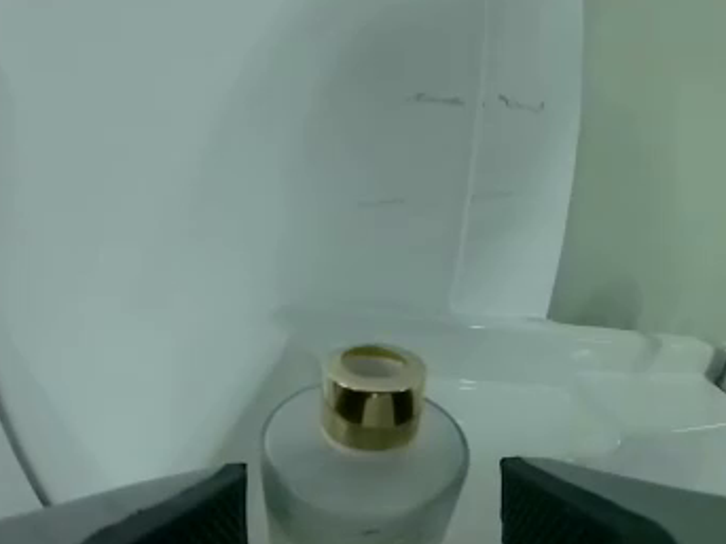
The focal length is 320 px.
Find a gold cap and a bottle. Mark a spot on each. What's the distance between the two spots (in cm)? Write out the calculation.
Gold cap: pixel (371, 382), depth ≈ 8.4 cm
Bottle: pixel (363, 462), depth ≈ 8.1 cm
Difference across the image ≈ 2.2 cm
Depth difference = 8.4 − 8.1 = 0.3 cm
Total distance = √(difference across the image² + depth difference²) = √(2.2² + 0.3²) = 2.2 cm
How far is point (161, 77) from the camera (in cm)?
25.8
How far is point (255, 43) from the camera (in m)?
0.24
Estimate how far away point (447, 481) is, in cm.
8.5
